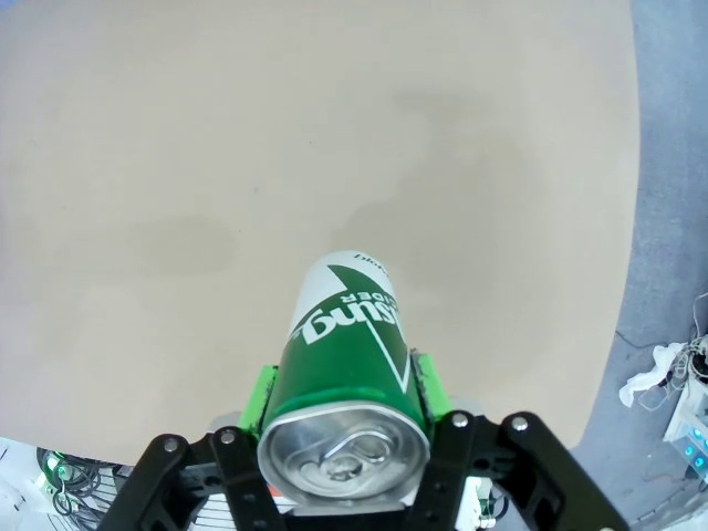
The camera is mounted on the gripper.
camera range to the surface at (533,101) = 31.6 cm.
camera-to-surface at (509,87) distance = 31.3 cm.
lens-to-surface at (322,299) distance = 15.0 cm.
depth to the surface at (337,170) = 33.2 cm.
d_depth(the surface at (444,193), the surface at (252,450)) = 24.4 cm.
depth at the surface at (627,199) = 34.6 cm.
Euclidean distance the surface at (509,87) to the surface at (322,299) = 28.1 cm.
